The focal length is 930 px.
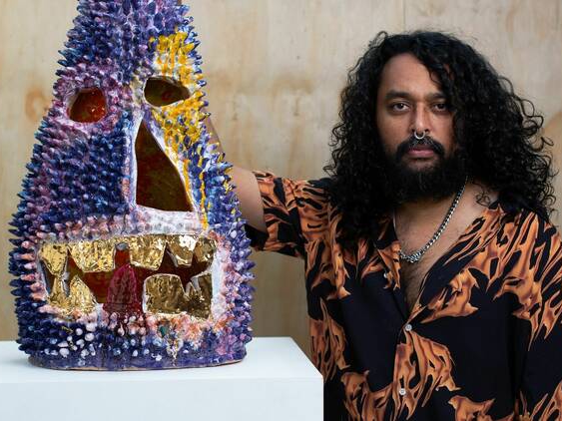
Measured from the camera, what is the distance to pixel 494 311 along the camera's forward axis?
1.80 metres

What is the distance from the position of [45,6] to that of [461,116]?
104 centimetres

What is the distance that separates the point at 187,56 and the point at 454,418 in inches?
33.4

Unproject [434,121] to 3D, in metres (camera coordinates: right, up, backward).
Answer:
(0.31, 0.18, -1.88)

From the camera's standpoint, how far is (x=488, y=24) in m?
2.39

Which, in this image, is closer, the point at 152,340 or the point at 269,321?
the point at 152,340

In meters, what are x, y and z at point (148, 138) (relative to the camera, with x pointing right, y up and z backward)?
(-0.21, 0.12, -1.49)

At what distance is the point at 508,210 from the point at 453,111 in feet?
0.74

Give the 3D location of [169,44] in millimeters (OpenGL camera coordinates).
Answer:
(-175, 260, -1459)

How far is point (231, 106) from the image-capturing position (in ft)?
7.65

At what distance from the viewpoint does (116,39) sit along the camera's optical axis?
1422mm

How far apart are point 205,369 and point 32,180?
0.40m

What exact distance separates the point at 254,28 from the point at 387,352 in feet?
3.07

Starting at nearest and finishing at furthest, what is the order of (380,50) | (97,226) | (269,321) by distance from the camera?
1. (97,226)
2. (380,50)
3. (269,321)

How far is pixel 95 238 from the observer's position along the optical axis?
1.41 meters

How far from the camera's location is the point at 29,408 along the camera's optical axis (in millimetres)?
1351

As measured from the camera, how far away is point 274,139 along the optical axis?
2.35 m

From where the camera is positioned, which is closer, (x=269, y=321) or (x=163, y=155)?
(x=163, y=155)

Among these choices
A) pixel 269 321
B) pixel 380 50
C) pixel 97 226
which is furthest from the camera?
pixel 269 321

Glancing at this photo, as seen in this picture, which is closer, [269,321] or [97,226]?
[97,226]

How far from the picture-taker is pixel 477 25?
2391 millimetres

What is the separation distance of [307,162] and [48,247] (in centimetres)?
104

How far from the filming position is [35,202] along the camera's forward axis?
1438 millimetres
